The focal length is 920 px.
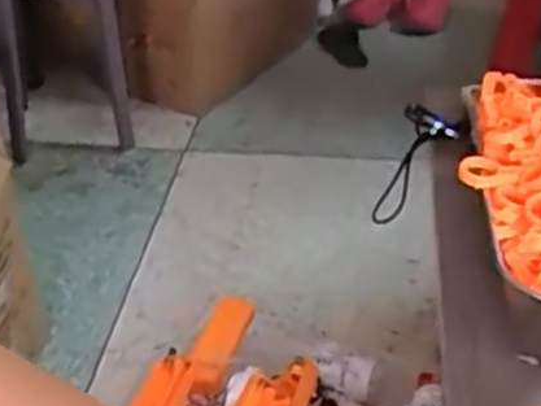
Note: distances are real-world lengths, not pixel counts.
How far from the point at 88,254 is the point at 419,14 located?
1.010 meters

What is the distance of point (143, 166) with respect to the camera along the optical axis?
1.832 m

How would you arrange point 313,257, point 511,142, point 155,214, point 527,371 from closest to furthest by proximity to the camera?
1. point 527,371
2. point 511,142
3. point 313,257
4. point 155,214

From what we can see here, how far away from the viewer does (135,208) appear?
1774 millimetres

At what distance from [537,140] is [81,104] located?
5.104ft

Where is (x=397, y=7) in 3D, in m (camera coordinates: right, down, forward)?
(0.319, -0.491, 2.278)

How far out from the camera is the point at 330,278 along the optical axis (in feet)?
5.102

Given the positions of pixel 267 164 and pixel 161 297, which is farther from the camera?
pixel 267 164

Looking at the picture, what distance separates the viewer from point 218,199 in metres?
1.746

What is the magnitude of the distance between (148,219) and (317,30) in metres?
0.744

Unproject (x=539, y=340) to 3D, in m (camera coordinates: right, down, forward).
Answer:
(0.137, 0.070, 0.469)

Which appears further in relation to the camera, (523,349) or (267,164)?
(267,164)

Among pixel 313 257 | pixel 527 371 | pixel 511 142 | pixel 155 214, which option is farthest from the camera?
pixel 155 214

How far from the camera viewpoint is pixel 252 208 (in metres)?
1.706

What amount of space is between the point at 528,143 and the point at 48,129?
1.562m

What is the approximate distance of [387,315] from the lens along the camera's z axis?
1509 millimetres

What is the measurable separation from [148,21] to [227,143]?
1.023 feet

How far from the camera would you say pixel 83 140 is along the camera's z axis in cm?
190.0

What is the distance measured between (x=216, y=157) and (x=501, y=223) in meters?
1.385

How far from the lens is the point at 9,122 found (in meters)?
1.806

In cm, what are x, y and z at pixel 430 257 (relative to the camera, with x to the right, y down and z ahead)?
(27.7, 9.4, 159.4)

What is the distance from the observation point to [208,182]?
1.788 metres
